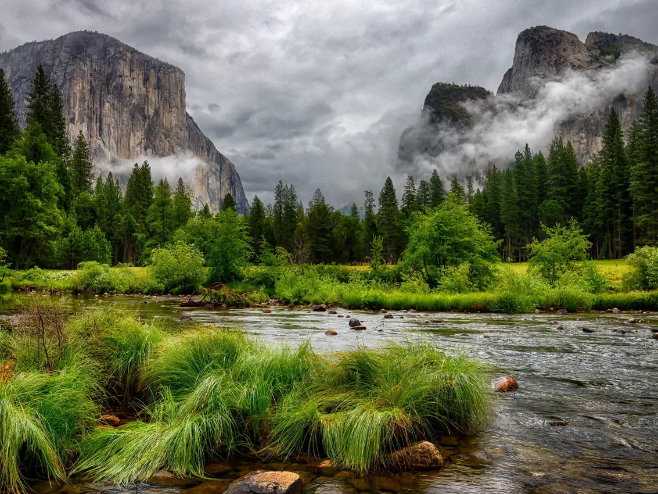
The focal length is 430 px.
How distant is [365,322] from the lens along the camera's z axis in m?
18.2

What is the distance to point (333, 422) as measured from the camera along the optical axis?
496cm

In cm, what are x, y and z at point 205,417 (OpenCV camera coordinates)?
(-140, 194, 490)

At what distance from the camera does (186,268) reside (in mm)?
37275

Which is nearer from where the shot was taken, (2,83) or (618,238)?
(2,83)

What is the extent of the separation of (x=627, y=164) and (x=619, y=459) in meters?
82.5

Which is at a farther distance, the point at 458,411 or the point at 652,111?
the point at 652,111

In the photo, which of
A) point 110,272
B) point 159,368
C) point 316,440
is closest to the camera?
point 316,440

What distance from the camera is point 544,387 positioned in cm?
777

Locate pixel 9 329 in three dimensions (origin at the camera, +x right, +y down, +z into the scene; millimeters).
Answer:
(-6687, 1737, 9035)

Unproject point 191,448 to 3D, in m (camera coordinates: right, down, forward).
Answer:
(-1.46, 2.15, 4.58)

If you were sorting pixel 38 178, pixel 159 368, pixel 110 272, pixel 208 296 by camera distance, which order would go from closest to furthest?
pixel 159 368
pixel 208 296
pixel 110 272
pixel 38 178

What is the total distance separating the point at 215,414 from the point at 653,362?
9920mm

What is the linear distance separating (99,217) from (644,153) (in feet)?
292

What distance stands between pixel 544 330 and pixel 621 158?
234 feet

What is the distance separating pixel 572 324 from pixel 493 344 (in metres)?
7.24

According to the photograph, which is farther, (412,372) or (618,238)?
(618,238)

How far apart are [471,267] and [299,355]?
26152 millimetres

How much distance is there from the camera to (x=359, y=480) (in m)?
4.34

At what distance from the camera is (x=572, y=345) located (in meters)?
12.4

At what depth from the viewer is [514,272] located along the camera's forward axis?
29.2 metres

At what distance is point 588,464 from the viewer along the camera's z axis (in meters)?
4.68

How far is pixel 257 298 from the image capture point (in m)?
29.9
